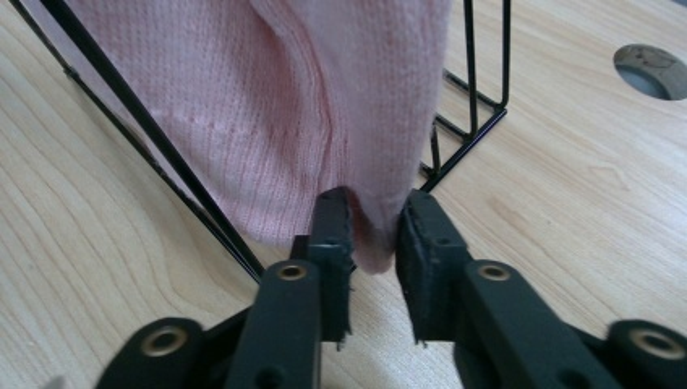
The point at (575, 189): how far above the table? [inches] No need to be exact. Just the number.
0
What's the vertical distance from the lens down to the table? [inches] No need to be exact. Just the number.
6
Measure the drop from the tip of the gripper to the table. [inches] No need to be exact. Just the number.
2
